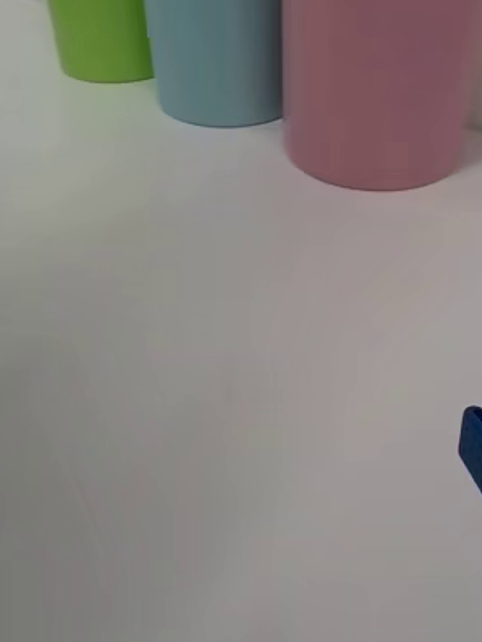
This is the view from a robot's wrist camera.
How far is it from the pink bin near (388,17) over to the point at (471,43)?
A: 36 millimetres B: 72 millimetres C: 144 millimetres
Answer: B
Depth to the point at (255,147), please.
A: 908 millimetres B: 554 millimetres
Answer: B
Determine whether the pink bin near (388,17) is located at a distance greater than 200 millimetres from the camera.
A: No B: Yes
Answer: B
what depth is the point at (205,415) at
A: 347 millimetres B: 194 millimetres
Answer: A
Distance of the point at (414,221) from the lens?
A: 468 millimetres B: 225 millimetres
Answer: A
Please compute the straight-line distance between the point at (156,445) and the point at (345,200).
A: 42 millimetres B: 253 millimetres C: 77 millimetres D: 139 millimetres
Answer: B
